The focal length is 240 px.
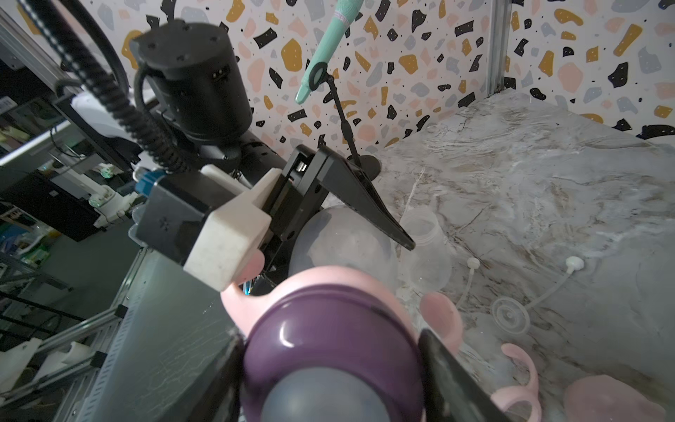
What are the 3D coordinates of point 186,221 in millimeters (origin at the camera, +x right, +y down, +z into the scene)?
(-59, 4, 96)

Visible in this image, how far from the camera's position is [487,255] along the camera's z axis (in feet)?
1.331

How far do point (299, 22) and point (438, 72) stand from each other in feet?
1.350

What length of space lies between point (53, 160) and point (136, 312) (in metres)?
0.488

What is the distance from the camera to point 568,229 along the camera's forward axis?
0.386m

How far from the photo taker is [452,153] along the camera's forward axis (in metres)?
0.597

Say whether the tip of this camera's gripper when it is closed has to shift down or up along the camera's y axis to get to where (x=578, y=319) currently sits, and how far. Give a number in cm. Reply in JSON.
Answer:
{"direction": "down", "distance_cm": 8.4}

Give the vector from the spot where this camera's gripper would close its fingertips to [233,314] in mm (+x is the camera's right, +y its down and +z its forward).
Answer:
(-48, -4, 18)

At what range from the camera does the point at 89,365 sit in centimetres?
54.8

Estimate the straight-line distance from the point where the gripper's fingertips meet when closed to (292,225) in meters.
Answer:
0.085

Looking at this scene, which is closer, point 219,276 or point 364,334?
point 364,334

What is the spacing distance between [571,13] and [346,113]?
515mm

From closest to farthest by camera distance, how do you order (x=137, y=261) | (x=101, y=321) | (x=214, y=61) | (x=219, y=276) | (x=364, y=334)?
1. (x=364, y=334)
2. (x=219, y=276)
3. (x=214, y=61)
4. (x=101, y=321)
5. (x=137, y=261)

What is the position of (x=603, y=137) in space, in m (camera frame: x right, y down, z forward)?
(0.544, -0.135, 0.472)

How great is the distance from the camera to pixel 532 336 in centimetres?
31.6

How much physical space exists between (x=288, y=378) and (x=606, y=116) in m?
0.770

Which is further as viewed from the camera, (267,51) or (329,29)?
(267,51)

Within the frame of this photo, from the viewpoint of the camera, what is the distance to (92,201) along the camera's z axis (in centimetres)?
102.8

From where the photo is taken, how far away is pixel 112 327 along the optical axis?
633 mm

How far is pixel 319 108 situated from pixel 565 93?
607mm

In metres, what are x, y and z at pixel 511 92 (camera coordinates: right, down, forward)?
(0.508, -0.311, 0.670)

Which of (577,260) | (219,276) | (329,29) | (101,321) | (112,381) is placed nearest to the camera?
(219,276)

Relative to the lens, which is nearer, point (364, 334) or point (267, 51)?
point (364, 334)

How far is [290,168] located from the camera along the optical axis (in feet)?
0.527

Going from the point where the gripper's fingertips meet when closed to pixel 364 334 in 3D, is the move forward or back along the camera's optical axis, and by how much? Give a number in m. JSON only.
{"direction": "back", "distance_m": 0.026}

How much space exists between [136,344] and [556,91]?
1.165 metres

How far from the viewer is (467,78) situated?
71.5 centimetres
